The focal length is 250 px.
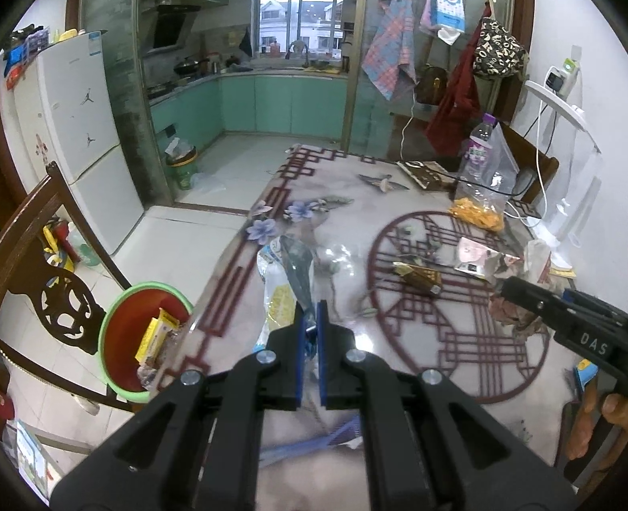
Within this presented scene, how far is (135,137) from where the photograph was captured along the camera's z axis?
120.4 cm

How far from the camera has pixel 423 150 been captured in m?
1.025

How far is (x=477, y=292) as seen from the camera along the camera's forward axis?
14.64 inches

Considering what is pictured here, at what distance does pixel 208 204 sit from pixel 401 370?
1.680 m

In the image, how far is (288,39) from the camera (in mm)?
2031

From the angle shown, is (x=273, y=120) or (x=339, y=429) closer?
(x=339, y=429)

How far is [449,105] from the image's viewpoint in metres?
0.768

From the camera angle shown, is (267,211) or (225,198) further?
(225,198)

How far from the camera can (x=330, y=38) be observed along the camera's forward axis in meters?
1.969

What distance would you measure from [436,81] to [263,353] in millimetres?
1114

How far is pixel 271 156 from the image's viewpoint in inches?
83.59

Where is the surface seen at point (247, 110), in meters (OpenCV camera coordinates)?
(-0.726, -1.570, 2.273)

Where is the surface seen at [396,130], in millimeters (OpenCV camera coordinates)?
(404, -608, 1046)

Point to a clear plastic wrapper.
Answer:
(283, 291)

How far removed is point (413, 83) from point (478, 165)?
617 millimetres

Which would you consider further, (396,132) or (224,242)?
(224,242)

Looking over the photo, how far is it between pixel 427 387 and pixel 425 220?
1.620 feet

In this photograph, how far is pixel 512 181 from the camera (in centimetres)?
46.9
